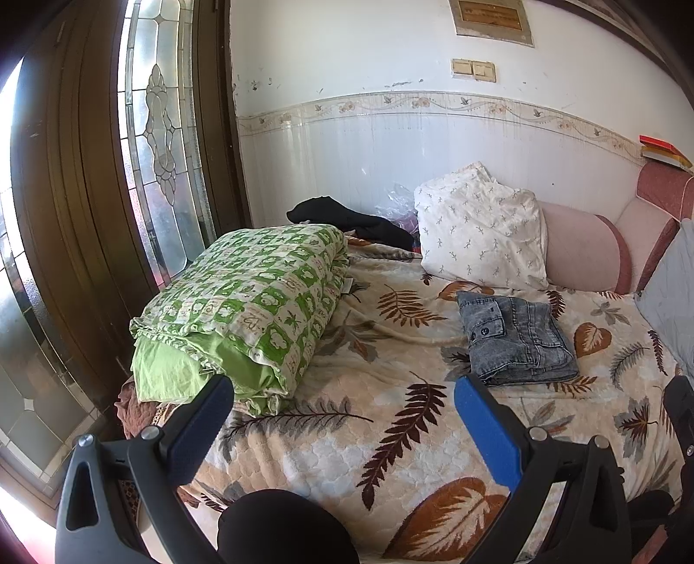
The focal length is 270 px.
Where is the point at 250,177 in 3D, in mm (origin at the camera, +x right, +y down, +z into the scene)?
(-444, -582, 1143)

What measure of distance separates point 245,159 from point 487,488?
1.40m

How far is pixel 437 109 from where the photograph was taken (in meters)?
0.76

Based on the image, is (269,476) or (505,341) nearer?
(269,476)

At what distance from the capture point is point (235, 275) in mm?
398

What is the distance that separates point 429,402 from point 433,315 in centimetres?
23.1

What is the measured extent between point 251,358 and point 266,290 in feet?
0.32

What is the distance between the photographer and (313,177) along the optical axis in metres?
1.09

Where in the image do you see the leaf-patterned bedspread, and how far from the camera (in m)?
(347,434), 0.322 m

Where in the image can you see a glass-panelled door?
(160, 143)

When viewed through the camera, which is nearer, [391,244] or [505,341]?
[505,341]

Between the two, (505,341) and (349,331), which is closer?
(505,341)

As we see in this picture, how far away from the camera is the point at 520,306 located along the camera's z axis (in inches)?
17.51

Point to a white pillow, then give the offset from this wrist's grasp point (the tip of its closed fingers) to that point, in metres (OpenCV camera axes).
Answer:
[481, 230], offset (0.364, -0.211, 0.484)

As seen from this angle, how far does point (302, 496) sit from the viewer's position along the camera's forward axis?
0.25m

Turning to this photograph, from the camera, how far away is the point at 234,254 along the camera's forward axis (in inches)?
19.98

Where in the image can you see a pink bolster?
[581,251]

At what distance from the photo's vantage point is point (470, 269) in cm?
62.9

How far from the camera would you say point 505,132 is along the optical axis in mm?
709

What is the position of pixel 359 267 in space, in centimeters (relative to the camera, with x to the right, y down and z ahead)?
(4.6, -8.4, 72.7)

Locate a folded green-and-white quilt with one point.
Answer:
(247, 303)

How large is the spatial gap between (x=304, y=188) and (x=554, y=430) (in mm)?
1211
